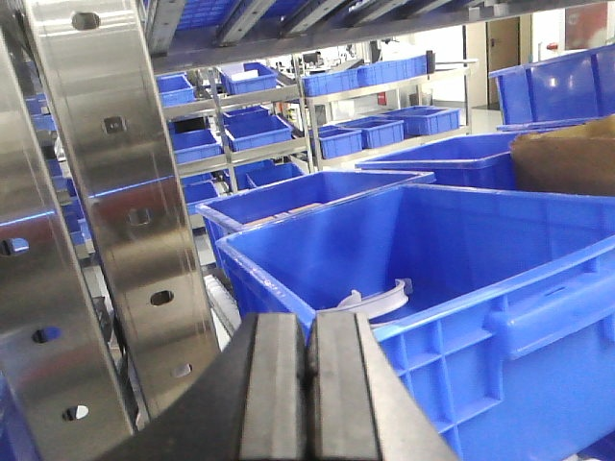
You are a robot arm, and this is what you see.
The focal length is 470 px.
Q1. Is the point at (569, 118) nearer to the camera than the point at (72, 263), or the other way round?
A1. the point at (72, 263)

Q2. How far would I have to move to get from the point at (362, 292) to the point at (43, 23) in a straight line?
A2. 62.3 cm

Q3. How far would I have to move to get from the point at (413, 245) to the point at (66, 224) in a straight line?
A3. 59.2 cm

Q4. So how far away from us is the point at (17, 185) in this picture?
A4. 21.7 cm

